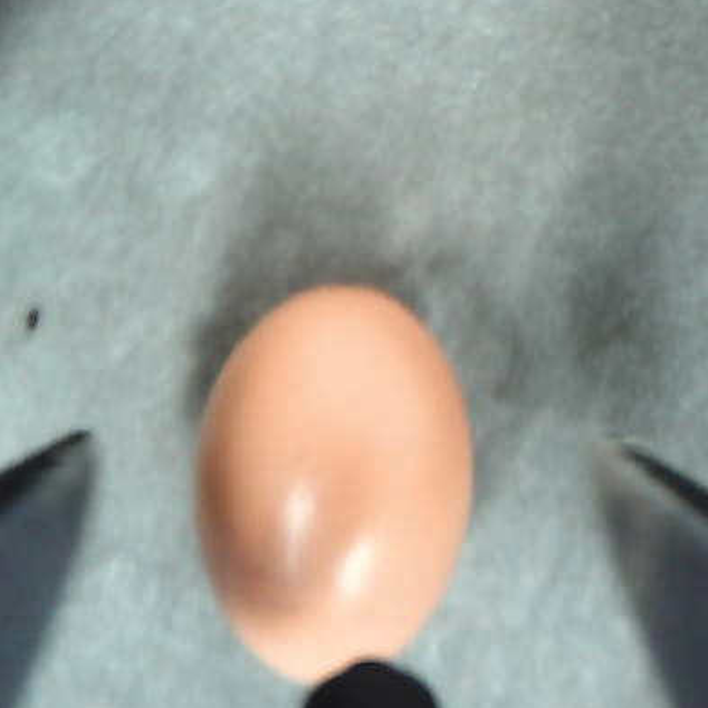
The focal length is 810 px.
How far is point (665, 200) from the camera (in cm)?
14.5
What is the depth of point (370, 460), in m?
0.114
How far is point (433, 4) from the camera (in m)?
0.148
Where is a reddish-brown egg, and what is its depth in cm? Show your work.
Pixel: (332, 480)
Edges: (196, 485), (471, 485)
Apparent size = 471 - 196 = 275 px
Actual size ≈ 4.2 cm
Depth = focal length × actual size / apparent size = 810 × 4.2 / 275 = 12.4 cm
